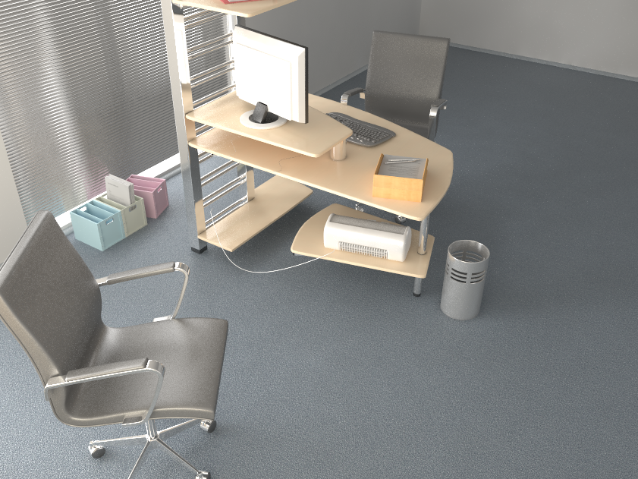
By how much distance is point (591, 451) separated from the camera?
9.25 ft

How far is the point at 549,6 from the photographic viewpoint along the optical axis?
262 inches

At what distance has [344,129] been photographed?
3381 millimetres

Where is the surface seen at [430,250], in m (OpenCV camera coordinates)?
(0.59, 0.06, 3.57)

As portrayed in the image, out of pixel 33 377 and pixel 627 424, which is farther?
pixel 33 377

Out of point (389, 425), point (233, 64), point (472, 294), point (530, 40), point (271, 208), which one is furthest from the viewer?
point (530, 40)

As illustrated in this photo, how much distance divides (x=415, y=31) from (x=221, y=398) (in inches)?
219

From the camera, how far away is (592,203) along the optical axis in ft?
14.9

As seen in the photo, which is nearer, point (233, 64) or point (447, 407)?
point (447, 407)

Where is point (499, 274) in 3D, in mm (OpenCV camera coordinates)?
(1036, 201, 3867)

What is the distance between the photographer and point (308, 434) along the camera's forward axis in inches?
113

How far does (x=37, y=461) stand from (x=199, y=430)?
0.67 metres

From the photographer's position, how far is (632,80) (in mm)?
6512

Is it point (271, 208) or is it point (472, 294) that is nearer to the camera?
point (472, 294)

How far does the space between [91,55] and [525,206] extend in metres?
2.92

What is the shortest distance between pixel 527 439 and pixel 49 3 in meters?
3.31

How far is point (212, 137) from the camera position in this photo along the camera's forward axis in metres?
3.66

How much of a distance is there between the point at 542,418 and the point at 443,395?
0.44 meters

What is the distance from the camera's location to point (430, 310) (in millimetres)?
3592

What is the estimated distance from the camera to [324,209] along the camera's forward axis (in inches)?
154

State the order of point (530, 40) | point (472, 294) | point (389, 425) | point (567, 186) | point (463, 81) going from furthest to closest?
point (530, 40)
point (463, 81)
point (567, 186)
point (472, 294)
point (389, 425)

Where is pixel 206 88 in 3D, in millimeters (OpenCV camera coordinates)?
(-832, -1118, 4993)

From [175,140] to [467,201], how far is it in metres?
2.12
